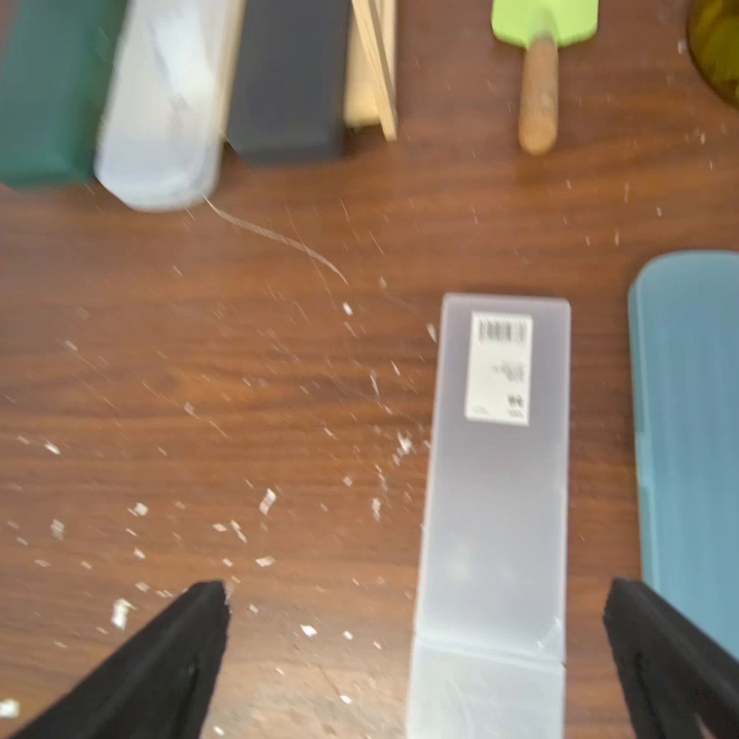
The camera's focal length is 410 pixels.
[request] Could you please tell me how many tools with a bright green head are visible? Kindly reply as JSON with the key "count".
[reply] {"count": 1}
[request] How far to go forward till I'm level with the teal case seen at (724, 460)?
[reply] 4.3 inches
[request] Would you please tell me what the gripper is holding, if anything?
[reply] Nothing at all
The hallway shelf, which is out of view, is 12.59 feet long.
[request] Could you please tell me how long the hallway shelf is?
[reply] The hallway shelf is 12.59 feet long.
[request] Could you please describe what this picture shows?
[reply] A brown wooden surface scattered with small pale scraps holds several long cases in translucent white, blue, dark green and black, along with a small green-headed tool, with two dark gripper fingers at the bottom edge.
[request] What left-right shift would put the TCP in line with the teal case seen at (724, 460)?
[reply] right by 6.5 inches
